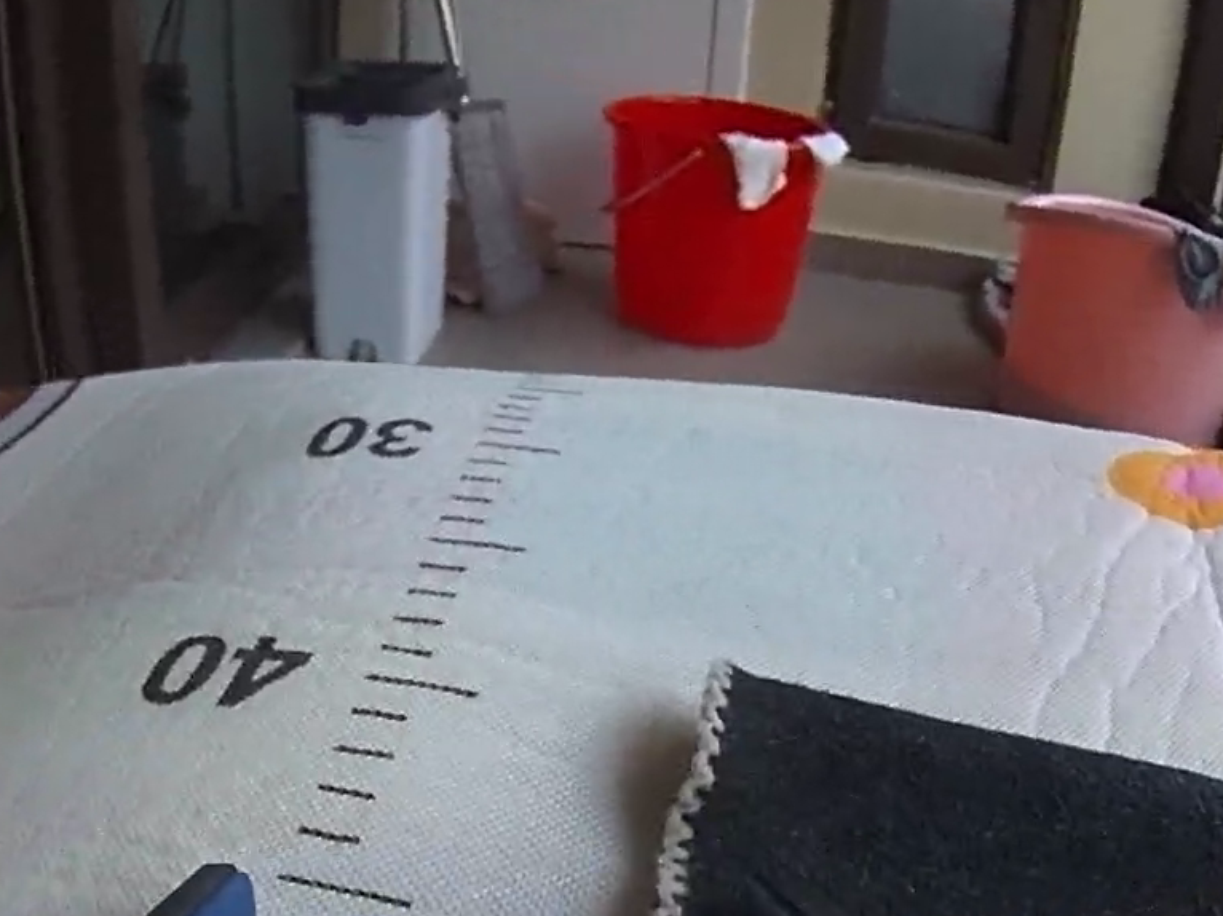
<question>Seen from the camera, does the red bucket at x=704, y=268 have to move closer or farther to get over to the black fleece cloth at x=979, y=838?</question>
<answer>closer</answer>
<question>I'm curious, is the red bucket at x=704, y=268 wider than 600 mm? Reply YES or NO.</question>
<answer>NO</answer>
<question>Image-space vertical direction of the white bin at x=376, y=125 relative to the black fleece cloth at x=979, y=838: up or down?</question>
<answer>up</answer>
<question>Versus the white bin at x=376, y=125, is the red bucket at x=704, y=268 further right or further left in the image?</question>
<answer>right</answer>
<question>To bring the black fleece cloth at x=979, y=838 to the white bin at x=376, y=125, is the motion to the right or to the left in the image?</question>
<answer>left</answer>
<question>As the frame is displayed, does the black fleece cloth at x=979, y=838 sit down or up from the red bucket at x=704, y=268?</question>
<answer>down</answer>
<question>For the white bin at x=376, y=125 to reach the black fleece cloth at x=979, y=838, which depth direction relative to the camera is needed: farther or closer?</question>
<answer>closer</answer>
